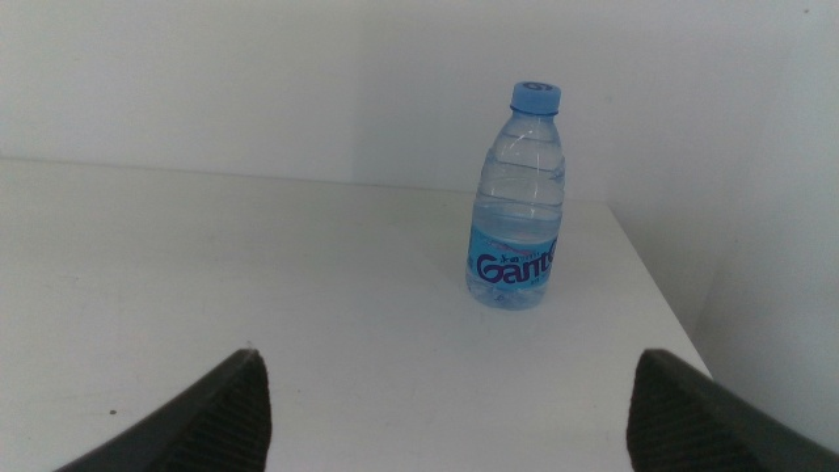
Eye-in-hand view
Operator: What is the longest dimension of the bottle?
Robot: Around 16.3cm long.
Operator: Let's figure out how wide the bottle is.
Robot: Looks like 6.1cm.
